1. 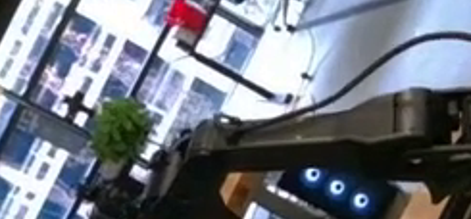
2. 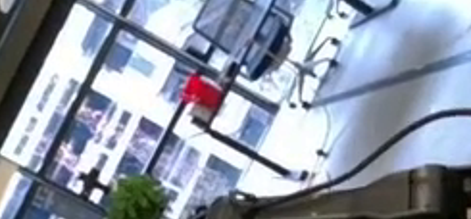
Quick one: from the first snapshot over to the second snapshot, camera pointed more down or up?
Up
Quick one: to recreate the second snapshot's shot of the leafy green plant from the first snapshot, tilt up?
Yes
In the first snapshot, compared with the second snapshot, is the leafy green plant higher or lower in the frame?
Higher
